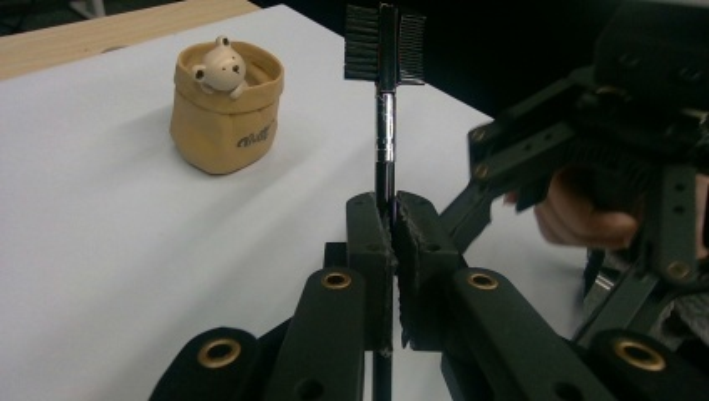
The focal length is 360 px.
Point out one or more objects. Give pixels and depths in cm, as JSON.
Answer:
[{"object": "brow brush", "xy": [383, 124], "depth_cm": 9.8}]

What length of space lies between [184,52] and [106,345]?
0.194 m

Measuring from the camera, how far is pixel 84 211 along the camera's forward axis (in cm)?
23.9

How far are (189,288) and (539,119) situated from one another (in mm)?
220

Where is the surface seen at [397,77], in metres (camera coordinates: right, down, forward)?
(0.012, -0.034, 0.100)

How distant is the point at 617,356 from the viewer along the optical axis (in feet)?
0.179

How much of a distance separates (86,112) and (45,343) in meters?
0.192

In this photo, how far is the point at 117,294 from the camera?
212mm

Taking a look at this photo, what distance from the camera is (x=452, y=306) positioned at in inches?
2.82

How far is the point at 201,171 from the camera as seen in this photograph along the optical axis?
28.9cm

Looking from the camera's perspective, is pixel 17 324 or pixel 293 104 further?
pixel 293 104

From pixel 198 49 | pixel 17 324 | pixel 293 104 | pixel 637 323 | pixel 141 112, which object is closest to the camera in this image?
pixel 637 323

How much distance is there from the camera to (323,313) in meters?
0.063

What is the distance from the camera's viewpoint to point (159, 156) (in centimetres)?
28.6

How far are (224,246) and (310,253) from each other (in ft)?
0.197

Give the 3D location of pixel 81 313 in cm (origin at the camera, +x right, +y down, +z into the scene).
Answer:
(-15.2, 6.3, 20.0)

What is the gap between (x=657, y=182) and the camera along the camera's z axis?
0.448 ft

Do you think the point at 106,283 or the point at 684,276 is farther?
the point at 106,283
